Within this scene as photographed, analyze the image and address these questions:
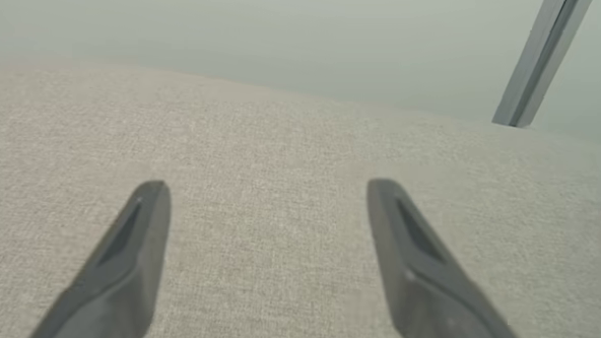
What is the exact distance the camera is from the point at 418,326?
0.079 metres

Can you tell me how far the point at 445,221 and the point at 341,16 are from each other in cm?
48.1

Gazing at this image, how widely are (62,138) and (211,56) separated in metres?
0.451

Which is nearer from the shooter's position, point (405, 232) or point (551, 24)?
point (405, 232)

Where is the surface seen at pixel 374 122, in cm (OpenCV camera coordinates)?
(6.2, -4.0, 42.9)

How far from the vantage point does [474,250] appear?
0.290 m

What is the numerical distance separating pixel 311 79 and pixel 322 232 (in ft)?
1.686

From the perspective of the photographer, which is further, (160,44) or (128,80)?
(160,44)

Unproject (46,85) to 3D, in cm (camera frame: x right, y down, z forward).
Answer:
(-21.2, -6.9, 40.3)

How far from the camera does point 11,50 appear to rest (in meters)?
0.754

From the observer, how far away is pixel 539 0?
701 mm

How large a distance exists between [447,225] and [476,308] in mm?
239

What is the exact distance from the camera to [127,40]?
2.437 ft

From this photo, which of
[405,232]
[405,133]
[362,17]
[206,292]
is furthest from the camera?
[362,17]

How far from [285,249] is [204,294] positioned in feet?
0.171

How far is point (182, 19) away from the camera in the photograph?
0.724 metres

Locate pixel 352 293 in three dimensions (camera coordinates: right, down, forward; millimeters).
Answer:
(25, 61, 247)

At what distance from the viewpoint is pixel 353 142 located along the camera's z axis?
1.266 feet

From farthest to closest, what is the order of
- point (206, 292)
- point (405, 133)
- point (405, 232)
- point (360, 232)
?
1. point (405, 133)
2. point (360, 232)
3. point (206, 292)
4. point (405, 232)

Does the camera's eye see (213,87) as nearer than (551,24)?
Yes

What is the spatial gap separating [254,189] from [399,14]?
49.7 cm

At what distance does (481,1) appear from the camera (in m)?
0.702

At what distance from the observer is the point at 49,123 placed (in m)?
0.343
